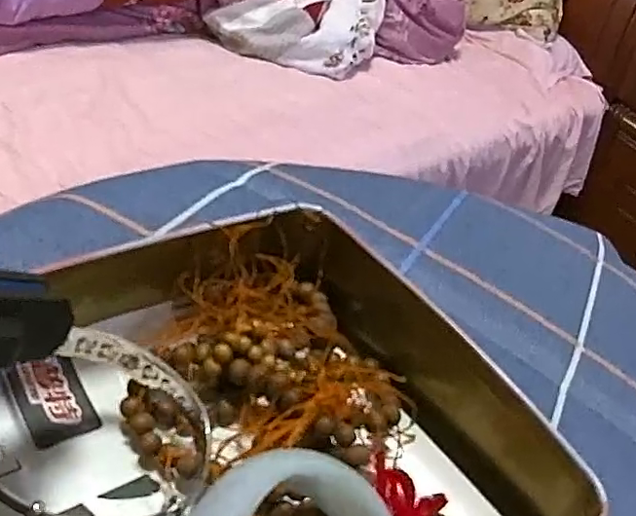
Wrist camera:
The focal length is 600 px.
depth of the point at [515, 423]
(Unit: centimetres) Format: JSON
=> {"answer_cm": 17.5}
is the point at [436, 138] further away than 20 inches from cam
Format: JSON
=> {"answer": true}
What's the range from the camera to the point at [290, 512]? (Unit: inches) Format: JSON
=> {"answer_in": 6.2}
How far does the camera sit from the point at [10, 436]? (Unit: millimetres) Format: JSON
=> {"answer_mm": 153}
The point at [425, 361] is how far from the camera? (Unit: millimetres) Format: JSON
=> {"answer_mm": 200}
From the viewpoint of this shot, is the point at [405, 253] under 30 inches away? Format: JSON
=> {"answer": true}
